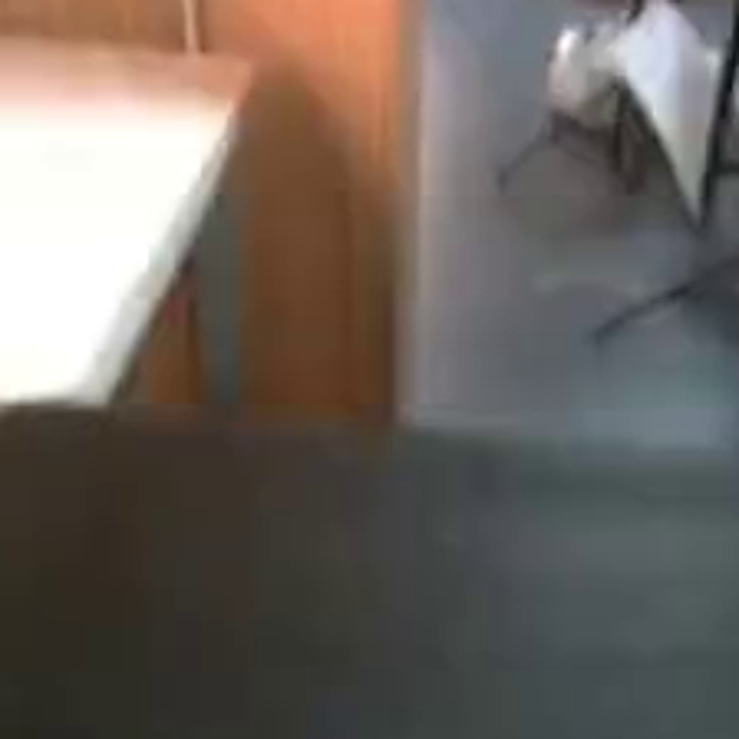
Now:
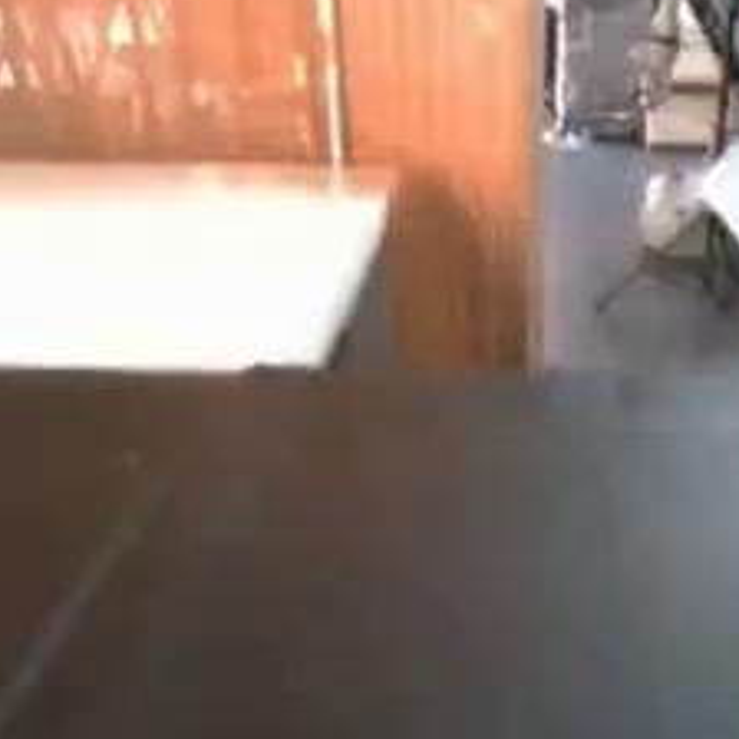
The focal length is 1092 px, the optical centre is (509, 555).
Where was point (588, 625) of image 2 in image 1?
out of view
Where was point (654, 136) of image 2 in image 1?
out of view
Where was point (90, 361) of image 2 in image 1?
out of view
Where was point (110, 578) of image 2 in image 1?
out of view
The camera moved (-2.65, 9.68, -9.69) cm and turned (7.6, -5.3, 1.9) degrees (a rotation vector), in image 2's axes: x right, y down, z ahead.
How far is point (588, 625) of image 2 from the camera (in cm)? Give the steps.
Match in image 1: out of view, so can't triangulate
Estimated depth ≈ 35.5 cm
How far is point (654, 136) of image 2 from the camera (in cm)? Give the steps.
Match in image 1: out of view, so can't triangulate
Estimated depth ≈ 599.2 cm
